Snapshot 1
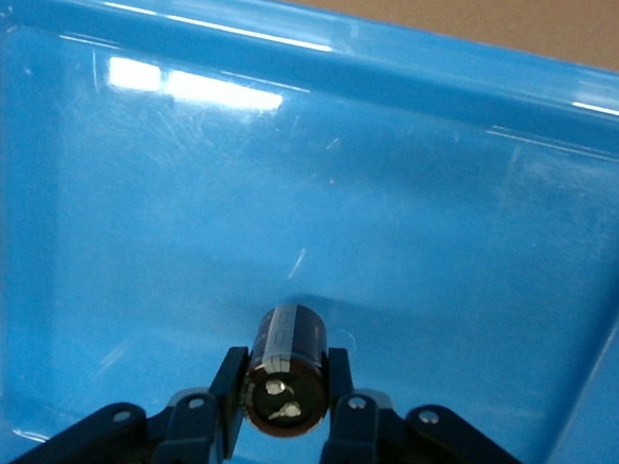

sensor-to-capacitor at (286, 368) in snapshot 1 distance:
131mm
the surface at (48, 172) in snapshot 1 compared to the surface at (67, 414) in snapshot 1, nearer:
the surface at (48, 172) in snapshot 1
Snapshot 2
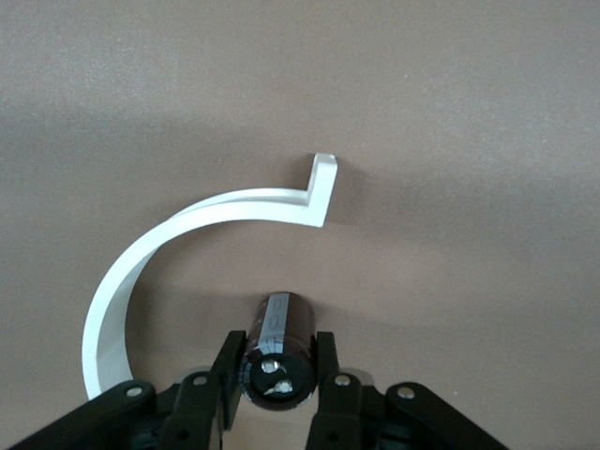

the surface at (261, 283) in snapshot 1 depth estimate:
187mm
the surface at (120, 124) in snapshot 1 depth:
173mm
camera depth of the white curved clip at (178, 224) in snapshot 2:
139mm
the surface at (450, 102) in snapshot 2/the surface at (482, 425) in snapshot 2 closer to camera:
the surface at (450, 102) in snapshot 2
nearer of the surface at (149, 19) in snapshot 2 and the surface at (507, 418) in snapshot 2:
the surface at (149, 19) in snapshot 2
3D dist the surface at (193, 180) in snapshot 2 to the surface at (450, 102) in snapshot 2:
114mm
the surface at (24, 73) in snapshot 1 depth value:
172mm
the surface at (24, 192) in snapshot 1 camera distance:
187mm
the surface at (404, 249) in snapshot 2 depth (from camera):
166mm
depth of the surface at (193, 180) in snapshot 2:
159mm
